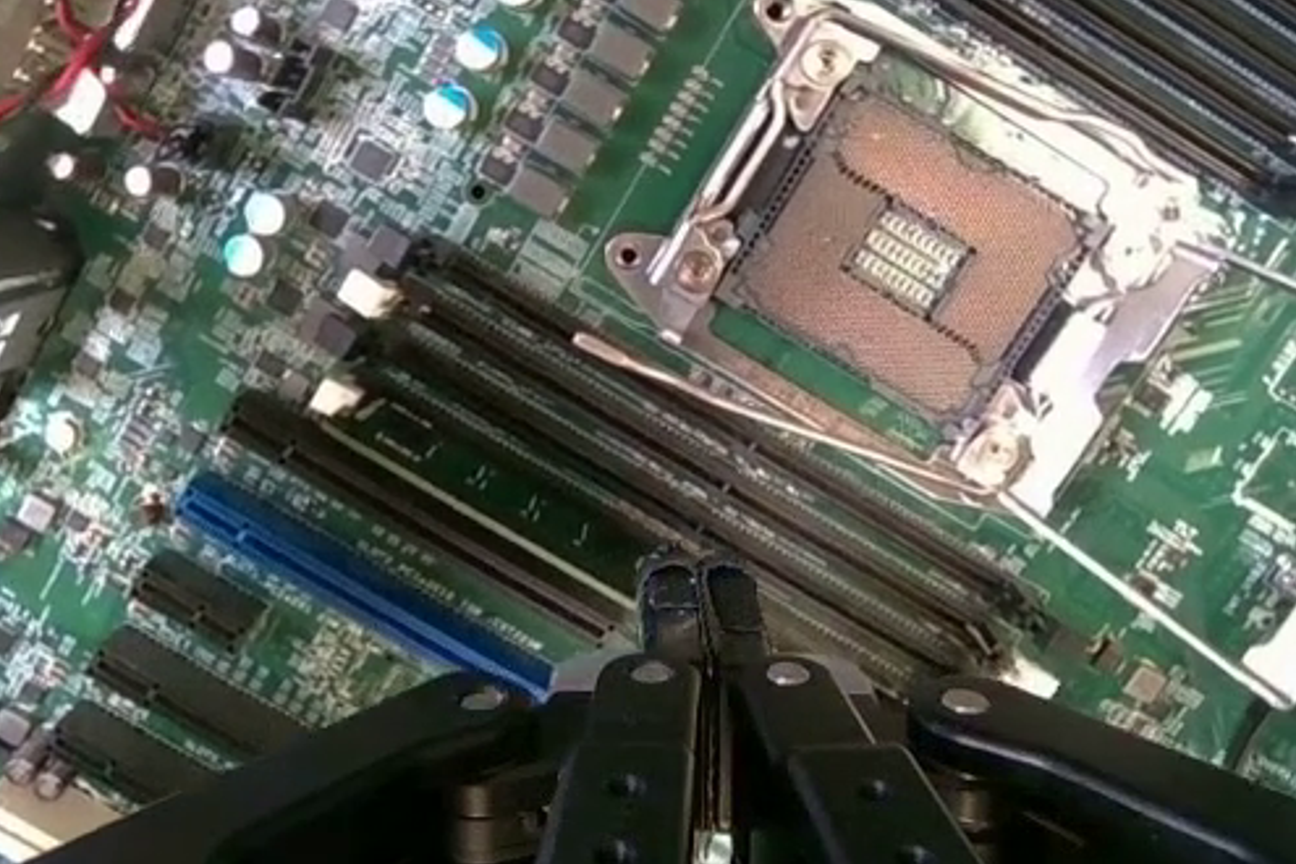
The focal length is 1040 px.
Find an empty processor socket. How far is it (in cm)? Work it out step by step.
Location: (909, 223)
Endpoints: (783, 183), (1036, 337)
Size in pixels = sqrt((1036 - 783)^2 + (337 - 183)^2) = 296 px
True size: about 5.8 cm
Depth = focal length * true size / size in pixels = 1040 * 5.8 / 296 = 20.4 cm
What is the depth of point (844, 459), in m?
0.207
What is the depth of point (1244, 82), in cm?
19.1
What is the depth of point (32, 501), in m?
0.213
